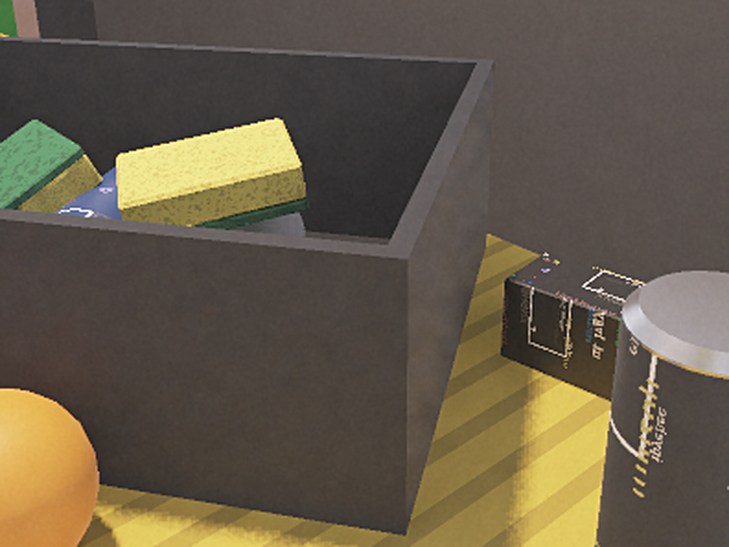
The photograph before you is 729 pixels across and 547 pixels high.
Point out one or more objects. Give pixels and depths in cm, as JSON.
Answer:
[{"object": "can", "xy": [702, 463], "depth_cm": 25.3}, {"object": "sponge", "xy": [214, 179], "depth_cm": 45.3}]

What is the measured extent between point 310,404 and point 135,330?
72 mm

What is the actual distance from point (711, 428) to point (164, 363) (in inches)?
7.98

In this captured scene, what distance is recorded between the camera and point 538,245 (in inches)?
41.14

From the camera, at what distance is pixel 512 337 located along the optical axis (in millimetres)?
476

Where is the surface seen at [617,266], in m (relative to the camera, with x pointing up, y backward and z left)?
(0.008, -0.973, -0.258)

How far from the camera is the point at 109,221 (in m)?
0.348

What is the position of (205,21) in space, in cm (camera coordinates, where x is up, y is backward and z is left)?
(37.9, -139.9, 24.0)

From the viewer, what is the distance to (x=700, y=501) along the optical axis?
0.847ft

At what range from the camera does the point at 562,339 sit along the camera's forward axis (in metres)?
0.456

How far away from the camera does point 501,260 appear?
0.581m

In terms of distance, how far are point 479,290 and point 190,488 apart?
0.222m

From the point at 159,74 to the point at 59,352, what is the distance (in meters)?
0.263

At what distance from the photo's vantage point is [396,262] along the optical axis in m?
0.321

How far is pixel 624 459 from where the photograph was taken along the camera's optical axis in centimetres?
27.2
